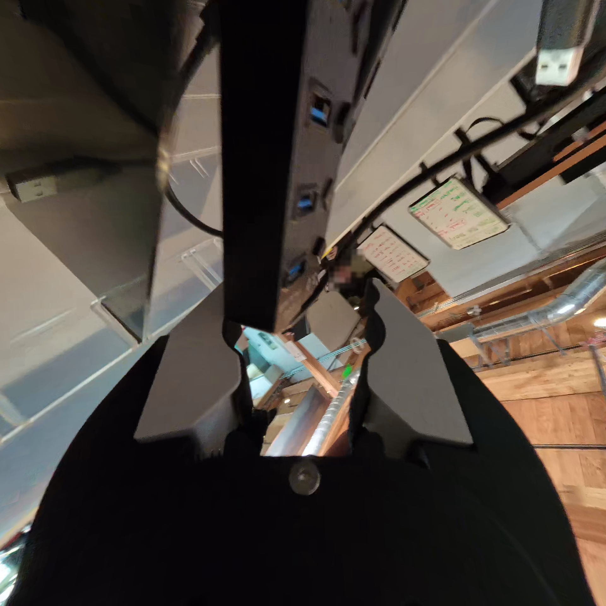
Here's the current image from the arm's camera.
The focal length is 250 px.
Depth of the long black usb hub at column 259, row 196 from the viewer?
A: 71 mm
B: 8 mm
C: 34 mm
D: 16 mm
A
Say the depth of point column 566, row 204.
A: 3128 mm
B: 5091 mm
A
How far from the camera would you say point column 386, row 328 is?
A: 51 mm
B: 94 mm
B
